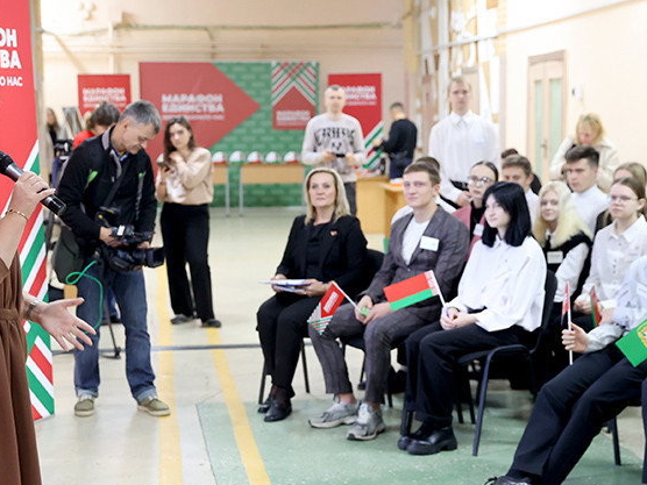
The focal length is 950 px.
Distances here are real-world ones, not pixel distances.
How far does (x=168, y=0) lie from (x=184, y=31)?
0.61 m

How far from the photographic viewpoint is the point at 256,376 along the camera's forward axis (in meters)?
5.93

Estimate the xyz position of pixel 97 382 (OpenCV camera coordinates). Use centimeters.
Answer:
(-124, 76, 519)

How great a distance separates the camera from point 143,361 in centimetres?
513

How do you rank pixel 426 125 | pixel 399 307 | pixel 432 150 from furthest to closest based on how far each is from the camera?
pixel 426 125 > pixel 432 150 > pixel 399 307

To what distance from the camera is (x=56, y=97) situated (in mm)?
16656

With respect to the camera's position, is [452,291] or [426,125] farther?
[426,125]

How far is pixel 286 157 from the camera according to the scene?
55.3 feet

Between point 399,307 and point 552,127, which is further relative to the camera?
point 552,127

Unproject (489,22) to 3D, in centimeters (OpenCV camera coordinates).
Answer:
(196, -260, 1134)

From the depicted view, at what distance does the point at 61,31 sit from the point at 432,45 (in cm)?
677

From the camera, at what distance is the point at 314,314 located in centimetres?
491

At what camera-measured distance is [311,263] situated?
525cm

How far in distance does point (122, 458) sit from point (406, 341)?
1.46 metres

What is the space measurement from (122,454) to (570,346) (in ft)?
6.92

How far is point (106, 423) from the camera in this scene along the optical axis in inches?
194

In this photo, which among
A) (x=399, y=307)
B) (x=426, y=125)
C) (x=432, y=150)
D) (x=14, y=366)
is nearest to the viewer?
(x=14, y=366)

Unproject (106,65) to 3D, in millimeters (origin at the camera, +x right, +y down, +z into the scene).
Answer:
(-3825, -3117, 16802)

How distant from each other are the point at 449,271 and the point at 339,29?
13.0m

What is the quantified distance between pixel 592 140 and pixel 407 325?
9.74 feet

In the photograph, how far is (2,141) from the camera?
457 centimetres

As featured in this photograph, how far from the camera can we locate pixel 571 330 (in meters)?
3.95
